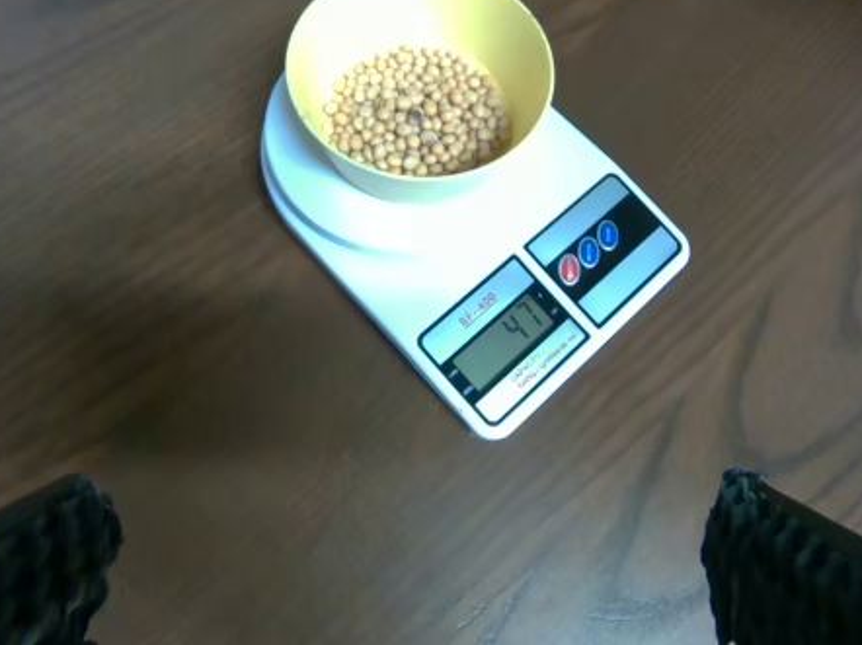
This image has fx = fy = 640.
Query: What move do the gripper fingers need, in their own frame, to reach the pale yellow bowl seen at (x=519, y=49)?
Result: right by 1.9 in, then up by 1.8 in, then forward by 9.9 in
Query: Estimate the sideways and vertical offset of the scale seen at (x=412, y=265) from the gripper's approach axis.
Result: left by 0.1 in, then down by 2.0 in
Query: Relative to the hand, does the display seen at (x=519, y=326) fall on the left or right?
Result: right
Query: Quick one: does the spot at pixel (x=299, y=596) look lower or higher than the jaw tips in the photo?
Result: lower
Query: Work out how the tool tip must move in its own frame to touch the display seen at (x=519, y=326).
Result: right by 2.0 in, then down by 3.0 in, then forward by 7.8 in
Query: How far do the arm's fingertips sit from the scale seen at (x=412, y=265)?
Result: 8.6 in
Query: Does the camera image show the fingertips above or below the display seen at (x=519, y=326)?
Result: below
